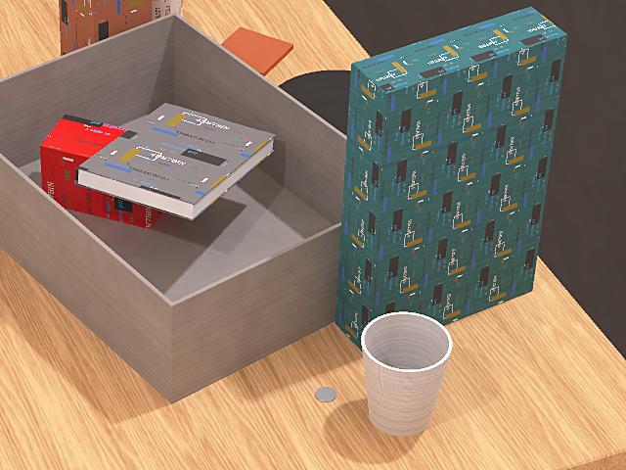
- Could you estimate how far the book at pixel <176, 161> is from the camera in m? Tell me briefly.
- About 2.05 m.
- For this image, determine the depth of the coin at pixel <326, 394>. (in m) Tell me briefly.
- Maybe 1.95 m.
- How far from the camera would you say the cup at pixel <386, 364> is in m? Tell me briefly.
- Roughly 1.94 m from the viewpoint.
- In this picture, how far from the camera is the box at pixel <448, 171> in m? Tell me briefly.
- Roughly 1.92 m.
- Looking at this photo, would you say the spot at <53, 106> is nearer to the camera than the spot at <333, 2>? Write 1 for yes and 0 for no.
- 1
